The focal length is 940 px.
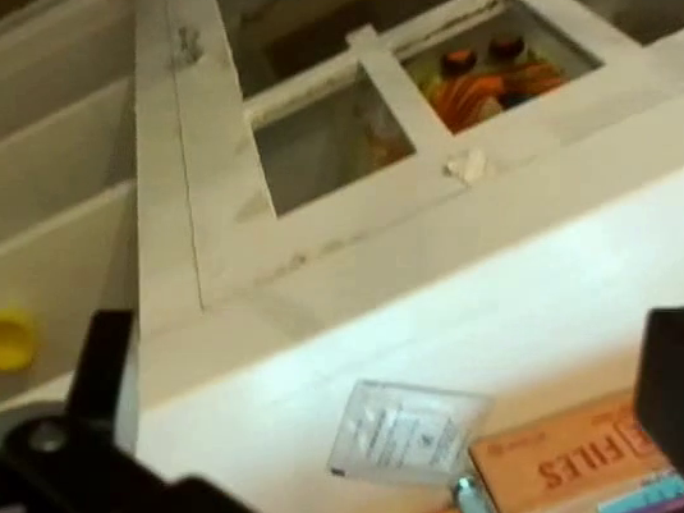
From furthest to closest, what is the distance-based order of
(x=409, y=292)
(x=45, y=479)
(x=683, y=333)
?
(x=409, y=292) → (x=683, y=333) → (x=45, y=479)

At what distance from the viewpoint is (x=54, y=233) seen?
2.705 ft

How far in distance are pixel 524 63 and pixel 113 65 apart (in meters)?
0.636

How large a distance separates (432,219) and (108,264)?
1.413ft

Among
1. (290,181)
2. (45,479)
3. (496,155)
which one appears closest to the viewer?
(45,479)

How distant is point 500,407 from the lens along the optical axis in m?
0.518

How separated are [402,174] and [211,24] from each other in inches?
18.20

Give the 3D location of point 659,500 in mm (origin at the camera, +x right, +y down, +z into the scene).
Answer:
(153, 119, 490)

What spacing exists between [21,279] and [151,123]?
189mm

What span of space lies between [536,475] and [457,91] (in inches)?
14.98

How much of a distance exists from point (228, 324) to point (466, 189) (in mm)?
161

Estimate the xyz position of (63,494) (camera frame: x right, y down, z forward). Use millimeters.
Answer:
(-31, 27, 102)

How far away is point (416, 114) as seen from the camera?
2.199 ft

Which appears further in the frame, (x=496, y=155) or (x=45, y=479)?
(x=496, y=155)

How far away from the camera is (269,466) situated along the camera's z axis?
50.8cm

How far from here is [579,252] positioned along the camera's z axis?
0.476m

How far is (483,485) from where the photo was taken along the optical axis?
0.515 meters

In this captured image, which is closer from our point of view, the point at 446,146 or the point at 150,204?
the point at 446,146

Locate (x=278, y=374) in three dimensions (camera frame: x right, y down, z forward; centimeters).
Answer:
(-3.3, 6.0, 47.8)

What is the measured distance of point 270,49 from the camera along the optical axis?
36.99 inches

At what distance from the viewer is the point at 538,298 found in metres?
0.486

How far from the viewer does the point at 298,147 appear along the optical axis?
0.794m

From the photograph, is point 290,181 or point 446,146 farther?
point 290,181
